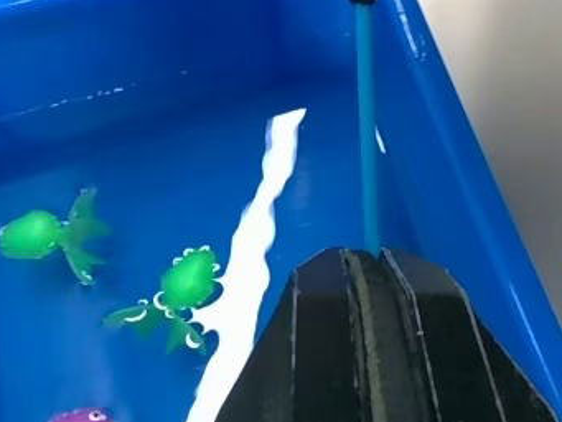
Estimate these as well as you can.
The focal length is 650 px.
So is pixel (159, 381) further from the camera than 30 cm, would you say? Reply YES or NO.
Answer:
NO
